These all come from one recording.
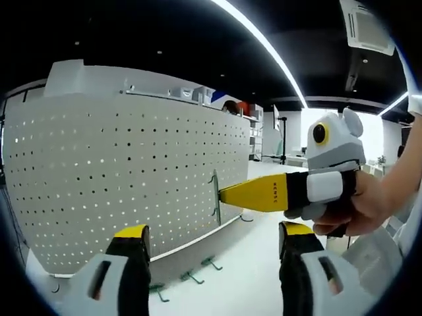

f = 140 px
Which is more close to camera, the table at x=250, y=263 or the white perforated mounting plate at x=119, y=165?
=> The white perforated mounting plate, I think.
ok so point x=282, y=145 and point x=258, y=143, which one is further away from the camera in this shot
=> Point x=258, y=143.
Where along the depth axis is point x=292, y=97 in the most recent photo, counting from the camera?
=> Roughly 3.94 m.
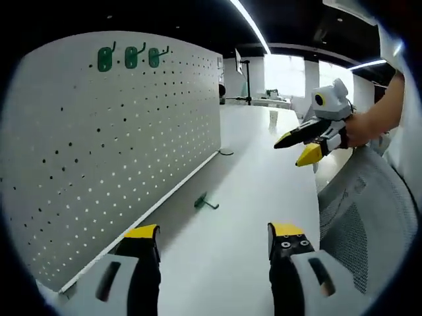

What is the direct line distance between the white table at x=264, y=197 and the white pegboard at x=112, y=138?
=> Straight line: 0.33 m.
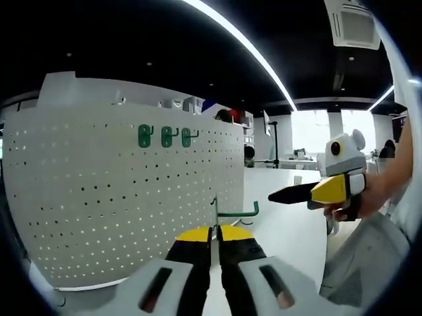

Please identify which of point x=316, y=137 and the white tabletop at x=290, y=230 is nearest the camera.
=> Closer: the white tabletop at x=290, y=230
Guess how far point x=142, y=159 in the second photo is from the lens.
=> The camera is 0.24 m from point x=142, y=159 in the second photo.
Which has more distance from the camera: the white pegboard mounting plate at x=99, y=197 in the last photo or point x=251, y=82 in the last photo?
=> Point x=251, y=82 in the last photo lies farther out.
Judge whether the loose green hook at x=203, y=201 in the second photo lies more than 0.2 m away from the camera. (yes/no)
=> yes
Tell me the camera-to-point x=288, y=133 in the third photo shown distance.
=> About 5.06 m.
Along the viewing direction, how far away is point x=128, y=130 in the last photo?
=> Estimated at 0.22 m.
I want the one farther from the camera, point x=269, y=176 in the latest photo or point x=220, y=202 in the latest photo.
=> Point x=269, y=176 in the latest photo is the more distant one.
